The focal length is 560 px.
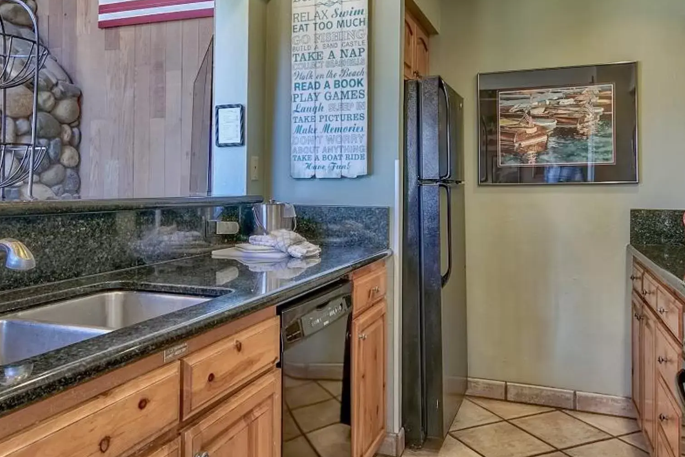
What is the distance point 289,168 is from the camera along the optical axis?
267 cm

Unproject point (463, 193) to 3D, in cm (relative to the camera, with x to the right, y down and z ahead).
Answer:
(68, -21, 316)

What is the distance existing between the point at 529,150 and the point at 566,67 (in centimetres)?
49

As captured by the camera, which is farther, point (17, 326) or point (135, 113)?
point (135, 113)

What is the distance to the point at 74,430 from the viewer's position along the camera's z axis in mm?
897

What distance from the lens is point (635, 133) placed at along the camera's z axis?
295cm

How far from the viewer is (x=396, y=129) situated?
249cm

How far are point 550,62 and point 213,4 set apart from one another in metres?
1.87

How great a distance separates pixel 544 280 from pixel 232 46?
2.08m

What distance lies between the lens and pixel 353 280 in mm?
2103

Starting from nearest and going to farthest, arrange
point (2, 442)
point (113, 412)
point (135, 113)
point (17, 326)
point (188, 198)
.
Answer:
point (2, 442)
point (113, 412)
point (17, 326)
point (188, 198)
point (135, 113)

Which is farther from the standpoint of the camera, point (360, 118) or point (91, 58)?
point (91, 58)

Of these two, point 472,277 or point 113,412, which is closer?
point 113,412

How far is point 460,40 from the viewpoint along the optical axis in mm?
3220

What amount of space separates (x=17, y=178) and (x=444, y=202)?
1.79 meters

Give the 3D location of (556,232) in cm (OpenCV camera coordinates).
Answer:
(117, 1, 311)

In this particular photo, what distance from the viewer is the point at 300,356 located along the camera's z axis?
5.62ft

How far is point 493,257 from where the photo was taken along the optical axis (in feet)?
10.7

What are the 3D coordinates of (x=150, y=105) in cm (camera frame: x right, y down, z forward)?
(-114, -73, 324)

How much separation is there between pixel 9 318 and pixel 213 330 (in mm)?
468

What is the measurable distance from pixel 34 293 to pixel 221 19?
1607 mm

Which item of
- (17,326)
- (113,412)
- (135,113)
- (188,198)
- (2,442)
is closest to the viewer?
(2,442)

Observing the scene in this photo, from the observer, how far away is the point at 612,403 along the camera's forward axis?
308cm
